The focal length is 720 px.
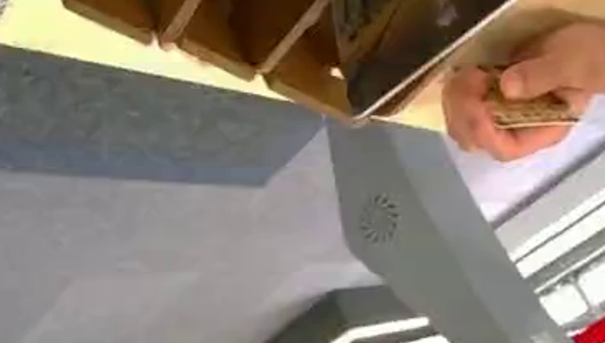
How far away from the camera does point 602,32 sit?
1.613 feet

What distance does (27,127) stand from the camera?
161.1 centimetres

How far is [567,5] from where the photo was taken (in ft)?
1.531

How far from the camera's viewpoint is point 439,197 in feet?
4.573

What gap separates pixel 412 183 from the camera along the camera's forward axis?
1.357 m

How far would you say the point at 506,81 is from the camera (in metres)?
0.459

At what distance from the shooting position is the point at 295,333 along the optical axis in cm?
387.9

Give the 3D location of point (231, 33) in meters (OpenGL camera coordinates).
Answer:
(-0.018, 0.036, -0.194)

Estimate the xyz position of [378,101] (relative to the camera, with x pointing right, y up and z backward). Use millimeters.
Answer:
(16, 14, -146)

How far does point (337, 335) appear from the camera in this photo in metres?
3.693

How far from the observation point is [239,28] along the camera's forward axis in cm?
19.5
